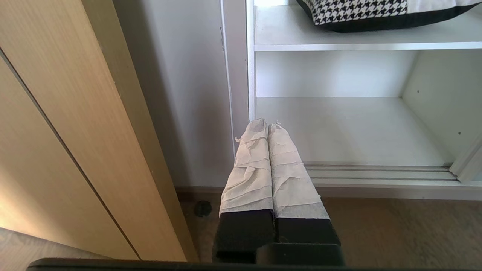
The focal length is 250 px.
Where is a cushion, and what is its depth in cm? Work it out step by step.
Pixel: (339, 15)
Edges: (308, 16), (456, 16)
Apparent span = 456 - 308 = 148 px
True span: about 38.6 cm
Depth = focal length * true span / apparent span = 250 * 38.6 / 148 = 65.2 cm
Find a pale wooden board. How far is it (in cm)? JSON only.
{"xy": [52, 209], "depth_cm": 61.2}
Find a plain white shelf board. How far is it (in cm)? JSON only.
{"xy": [287, 32], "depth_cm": 75.1}
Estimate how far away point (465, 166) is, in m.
0.813
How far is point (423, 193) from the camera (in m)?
0.900
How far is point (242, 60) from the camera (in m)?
0.587
